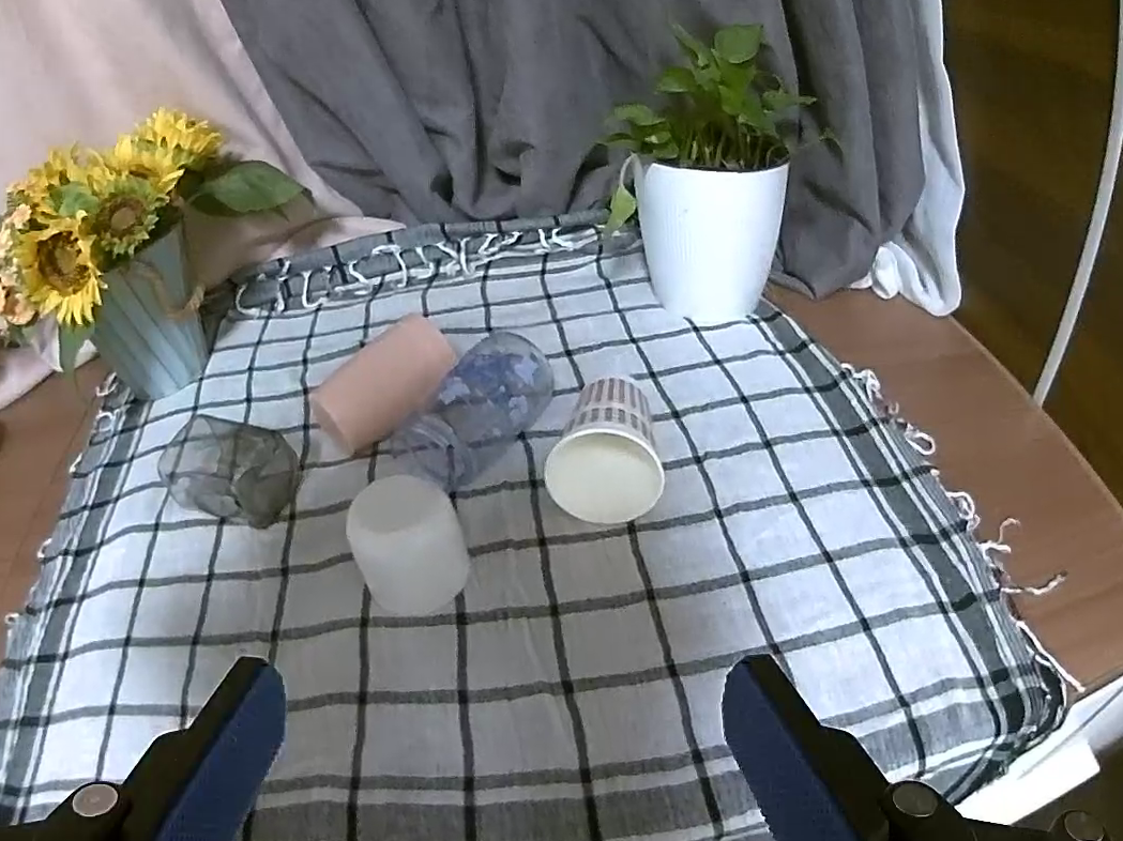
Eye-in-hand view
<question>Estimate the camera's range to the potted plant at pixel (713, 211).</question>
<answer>The distance between the camera and the potted plant at pixel (713, 211) comes out to 49.3 cm.</answer>
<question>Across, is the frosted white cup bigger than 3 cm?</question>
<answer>Yes</answer>
